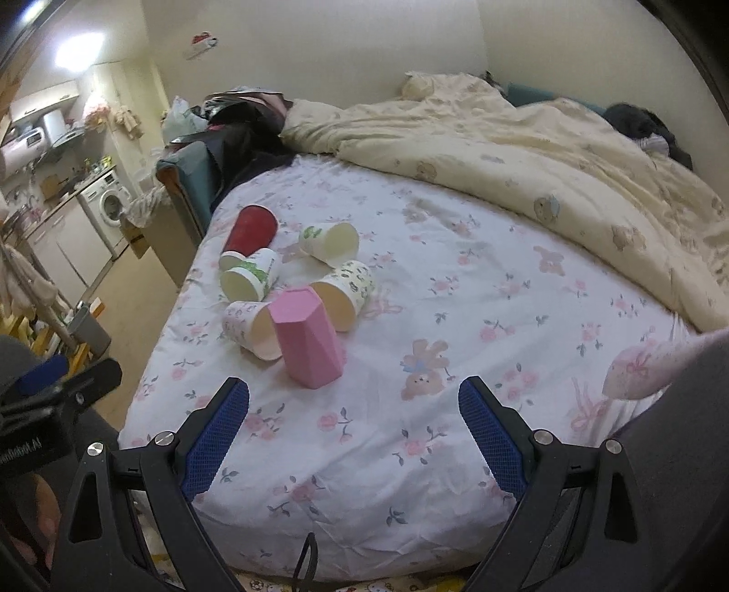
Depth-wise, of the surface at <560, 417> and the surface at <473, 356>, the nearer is the surface at <560, 417>.
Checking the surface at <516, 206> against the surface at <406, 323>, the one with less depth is the surface at <406, 323>.
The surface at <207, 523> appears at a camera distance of 17.9 cm.
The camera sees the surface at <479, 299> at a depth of 33.4 cm.
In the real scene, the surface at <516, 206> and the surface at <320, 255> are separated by 35.5 cm, point to point.
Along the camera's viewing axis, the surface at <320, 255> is 40.9 cm out.
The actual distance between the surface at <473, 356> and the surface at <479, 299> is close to 8.8 cm.
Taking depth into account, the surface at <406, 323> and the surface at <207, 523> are 31.7 cm apart.
